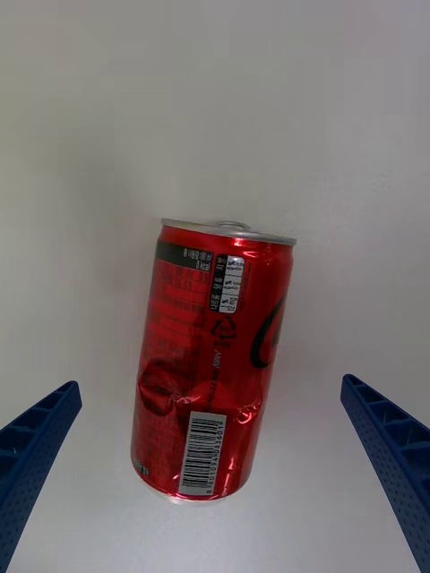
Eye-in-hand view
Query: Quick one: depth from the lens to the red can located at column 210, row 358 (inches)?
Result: 4.7 inches
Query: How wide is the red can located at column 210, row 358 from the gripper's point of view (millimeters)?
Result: 51 millimeters
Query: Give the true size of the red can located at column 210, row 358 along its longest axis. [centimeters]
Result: 11.3 centimeters
